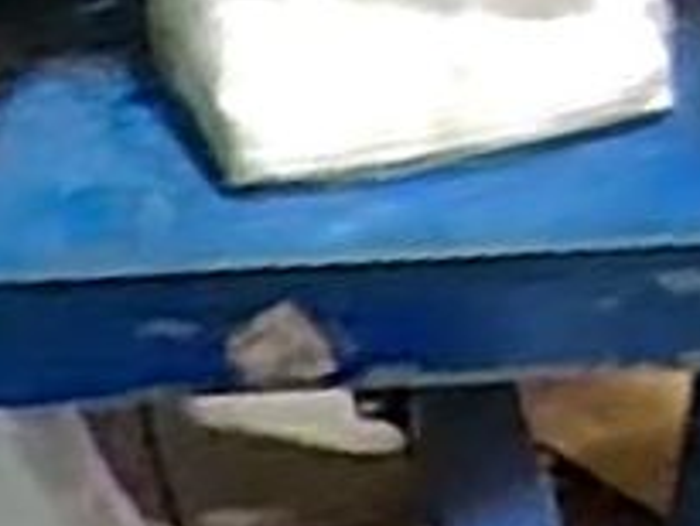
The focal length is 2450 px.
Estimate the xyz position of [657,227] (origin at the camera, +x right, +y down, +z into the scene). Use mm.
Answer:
(76, -9, 609)

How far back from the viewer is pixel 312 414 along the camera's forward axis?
1481 millimetres

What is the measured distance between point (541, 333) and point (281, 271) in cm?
6.7

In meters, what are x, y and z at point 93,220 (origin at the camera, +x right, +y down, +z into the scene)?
(-0.062, -0.010, 0.589)

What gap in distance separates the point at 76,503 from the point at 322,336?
19.7cm

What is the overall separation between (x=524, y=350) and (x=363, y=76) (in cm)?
7.9

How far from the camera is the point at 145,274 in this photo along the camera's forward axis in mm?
586

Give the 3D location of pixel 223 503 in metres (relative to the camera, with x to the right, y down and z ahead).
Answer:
(-0.076, 0.144, 1.464)

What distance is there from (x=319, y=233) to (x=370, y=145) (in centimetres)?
2.6

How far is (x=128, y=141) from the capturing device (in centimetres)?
61.7

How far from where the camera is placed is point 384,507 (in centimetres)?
141.3

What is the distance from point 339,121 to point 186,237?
0.157ft

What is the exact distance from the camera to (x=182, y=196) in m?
0.606

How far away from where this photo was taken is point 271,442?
4.875ft

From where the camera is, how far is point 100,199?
23.49 inches

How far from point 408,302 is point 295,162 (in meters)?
0.045

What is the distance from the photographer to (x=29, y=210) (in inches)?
23.34

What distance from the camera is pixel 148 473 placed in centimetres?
128.2
